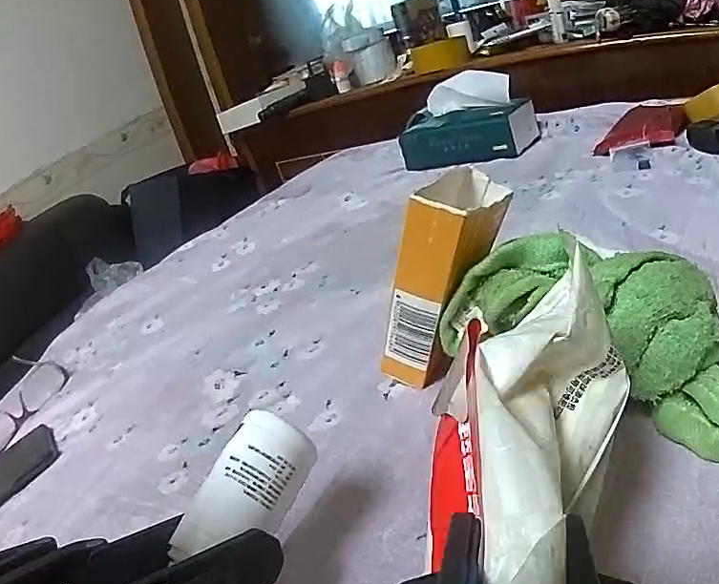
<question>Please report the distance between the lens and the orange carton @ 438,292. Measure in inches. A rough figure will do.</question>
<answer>10 in</answer>
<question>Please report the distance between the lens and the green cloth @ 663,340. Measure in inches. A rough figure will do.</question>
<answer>7 in</answer>
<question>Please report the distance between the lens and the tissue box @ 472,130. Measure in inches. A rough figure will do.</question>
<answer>25 in</answer>
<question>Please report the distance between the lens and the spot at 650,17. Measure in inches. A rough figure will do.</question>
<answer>31 in</answer>
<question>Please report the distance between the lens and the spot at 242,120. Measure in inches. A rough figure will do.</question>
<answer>53 in</answer>
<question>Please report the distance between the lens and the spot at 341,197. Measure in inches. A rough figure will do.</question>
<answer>28 in</answer>
